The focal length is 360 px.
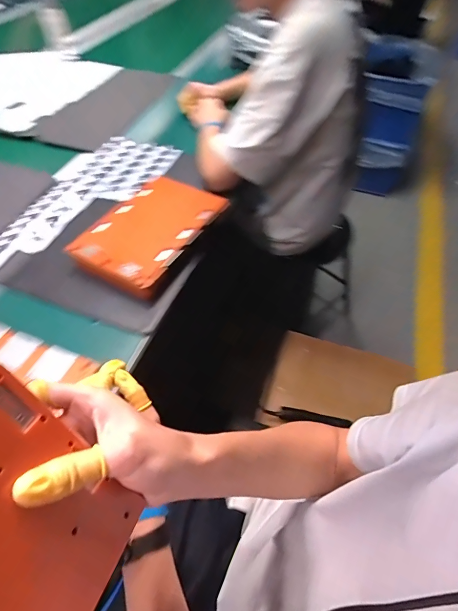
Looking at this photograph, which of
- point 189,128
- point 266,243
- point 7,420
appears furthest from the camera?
point 266,243

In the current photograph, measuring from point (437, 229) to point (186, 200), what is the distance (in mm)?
1086

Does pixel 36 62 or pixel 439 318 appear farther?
pixel 439 318

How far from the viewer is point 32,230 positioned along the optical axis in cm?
66.7

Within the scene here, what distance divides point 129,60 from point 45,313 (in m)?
1.39

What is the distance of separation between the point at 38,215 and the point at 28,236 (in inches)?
2.17

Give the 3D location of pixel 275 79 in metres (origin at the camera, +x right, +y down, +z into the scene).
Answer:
(0.080, -0.385, 0.611)

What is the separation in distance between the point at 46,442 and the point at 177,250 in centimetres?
42.1

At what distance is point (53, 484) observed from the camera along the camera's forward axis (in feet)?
0.65

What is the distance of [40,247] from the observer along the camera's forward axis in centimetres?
64.9

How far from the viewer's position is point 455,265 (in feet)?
4.56

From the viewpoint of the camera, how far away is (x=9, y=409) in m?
0.21

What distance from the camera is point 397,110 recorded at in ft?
4.45

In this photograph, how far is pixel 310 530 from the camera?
0.39 meters

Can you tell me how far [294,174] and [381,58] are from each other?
917mm

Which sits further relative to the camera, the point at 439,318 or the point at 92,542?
the point at 439,318

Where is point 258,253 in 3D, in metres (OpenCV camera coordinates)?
(0.110, -0.193, 1.342)

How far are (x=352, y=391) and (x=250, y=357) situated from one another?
30.0cm

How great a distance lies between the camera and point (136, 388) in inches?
14.12

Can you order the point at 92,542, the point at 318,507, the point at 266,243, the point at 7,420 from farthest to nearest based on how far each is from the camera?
the point at 266,243
the point at 318,507
the point at 92,542
the point at 7,420

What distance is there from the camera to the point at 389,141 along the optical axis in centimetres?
146.7

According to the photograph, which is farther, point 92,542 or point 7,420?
point 92,542

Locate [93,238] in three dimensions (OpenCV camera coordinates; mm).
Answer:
(-227, -112, 599)
